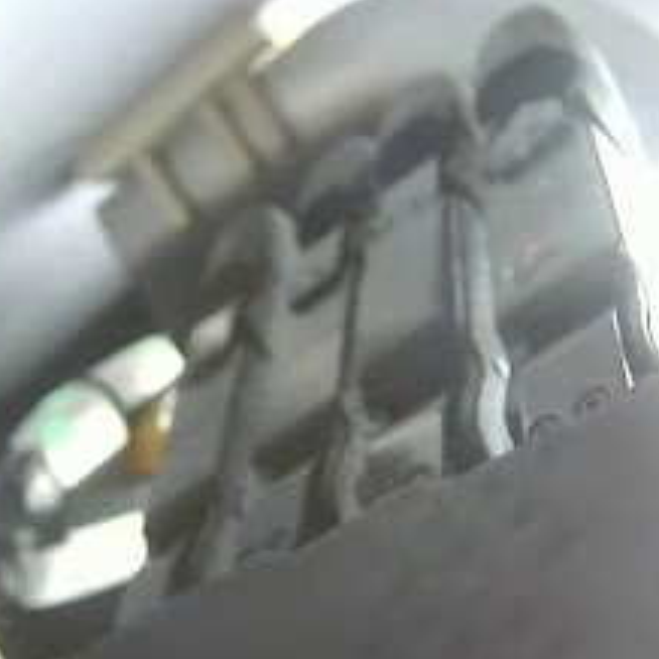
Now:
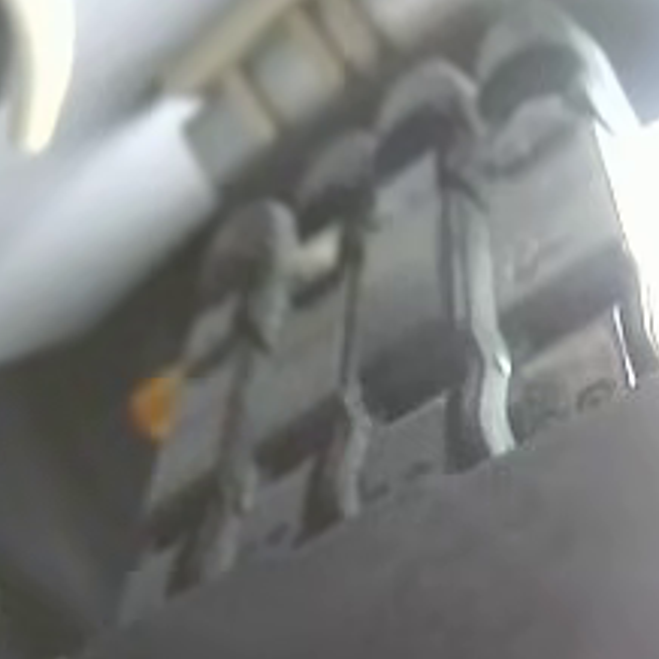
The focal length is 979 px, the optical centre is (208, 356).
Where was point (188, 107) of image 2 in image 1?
[102, 190]
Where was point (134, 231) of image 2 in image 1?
[53, 302]
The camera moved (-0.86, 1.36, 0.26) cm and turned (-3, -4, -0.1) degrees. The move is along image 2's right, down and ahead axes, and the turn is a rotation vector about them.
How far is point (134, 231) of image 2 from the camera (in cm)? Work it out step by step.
Same point in image 1: (53, 302)
Lens distortion: small
Without the rotation = (53, 302) rotated by (3, 4, 0.1) degrees = (122, 251)
Disparity in y = 251 − 231 = 20 px
Pixels from centre = 251 − 356 = -105 px
Depth = (focal length × move down − pixels from centre × move ahead) / disparity = (979 × 1.36 − (-105) × 0.26) / 20 = (1331.44 − (-27.3)) / 20 = 1358.74 / 20 = 67.9 cm
